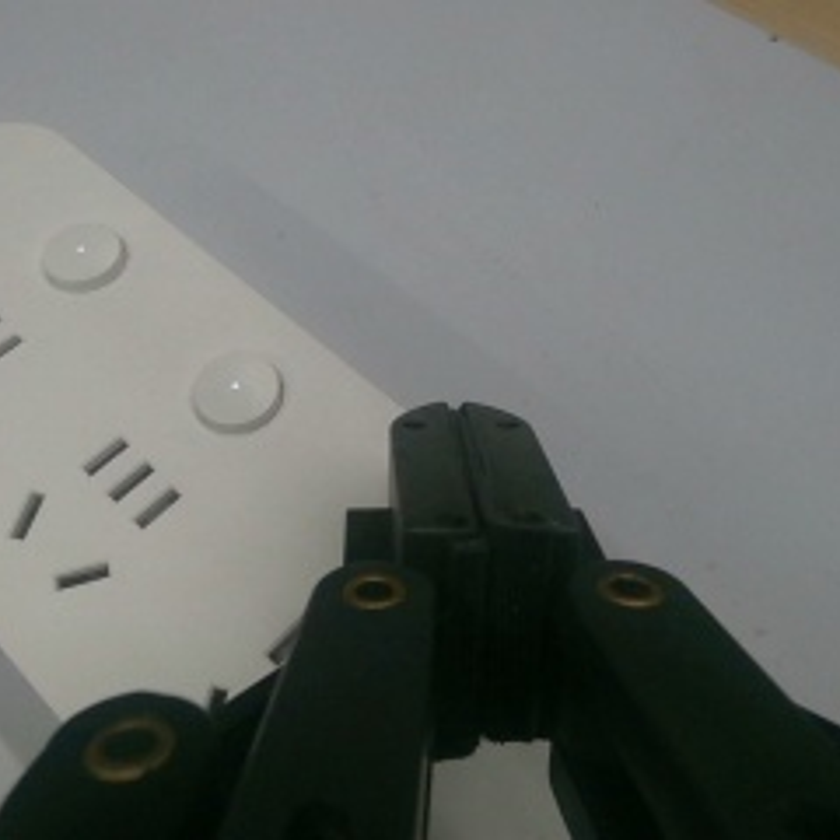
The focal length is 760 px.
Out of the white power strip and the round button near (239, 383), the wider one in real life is the white power strip.
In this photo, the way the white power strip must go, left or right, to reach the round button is right.
